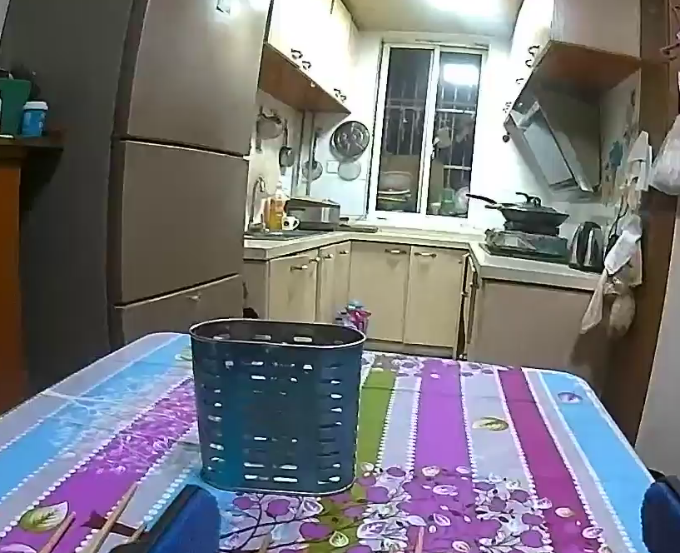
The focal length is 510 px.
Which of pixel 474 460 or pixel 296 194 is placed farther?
pixel 296 194

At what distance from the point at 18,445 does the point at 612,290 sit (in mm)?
1621

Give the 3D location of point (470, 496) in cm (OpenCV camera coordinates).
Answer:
(11.6, 20.1, 42.6)

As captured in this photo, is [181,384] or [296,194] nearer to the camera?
[181,384]

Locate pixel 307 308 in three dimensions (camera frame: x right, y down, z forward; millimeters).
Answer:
(-161, 155, 2526)

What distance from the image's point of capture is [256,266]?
6.521 feet

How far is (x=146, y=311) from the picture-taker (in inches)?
43.68

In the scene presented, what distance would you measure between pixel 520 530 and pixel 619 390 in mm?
1490

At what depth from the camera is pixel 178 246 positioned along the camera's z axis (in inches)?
47.85

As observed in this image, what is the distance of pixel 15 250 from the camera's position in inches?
38.89

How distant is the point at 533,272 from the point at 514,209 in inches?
27.58

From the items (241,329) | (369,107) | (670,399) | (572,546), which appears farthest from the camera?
(369,107)

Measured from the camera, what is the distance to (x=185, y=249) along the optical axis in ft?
4.077

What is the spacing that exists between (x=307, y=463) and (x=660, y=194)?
4.809 feet

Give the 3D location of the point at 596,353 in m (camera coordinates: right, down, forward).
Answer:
(0.948, 0.272, 1.714)

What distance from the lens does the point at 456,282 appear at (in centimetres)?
323.6

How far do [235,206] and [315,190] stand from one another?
2391 millimetres

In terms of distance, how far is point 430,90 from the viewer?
370.8cm

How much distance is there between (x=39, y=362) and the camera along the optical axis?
3.664 ft

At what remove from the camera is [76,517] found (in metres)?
0.365

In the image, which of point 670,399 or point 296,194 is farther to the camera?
point 296,194

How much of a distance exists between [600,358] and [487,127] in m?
2.356

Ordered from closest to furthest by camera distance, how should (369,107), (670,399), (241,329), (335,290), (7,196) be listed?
(241,329), (7,196), (670,399), (335,290), (369,107)
